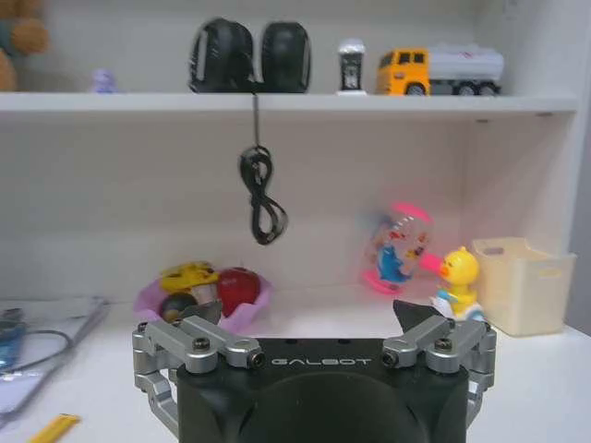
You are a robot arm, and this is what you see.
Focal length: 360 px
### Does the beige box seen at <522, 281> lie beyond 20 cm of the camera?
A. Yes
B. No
A.

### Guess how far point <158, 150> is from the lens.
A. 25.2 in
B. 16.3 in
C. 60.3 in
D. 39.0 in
A.

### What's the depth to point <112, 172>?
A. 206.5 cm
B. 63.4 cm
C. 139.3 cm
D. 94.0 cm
B.

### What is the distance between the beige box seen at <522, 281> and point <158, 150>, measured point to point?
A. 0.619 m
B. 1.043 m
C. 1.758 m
A.

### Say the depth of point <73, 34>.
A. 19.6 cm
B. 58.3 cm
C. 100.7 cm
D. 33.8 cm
B.

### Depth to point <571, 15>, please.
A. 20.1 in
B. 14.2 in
A.

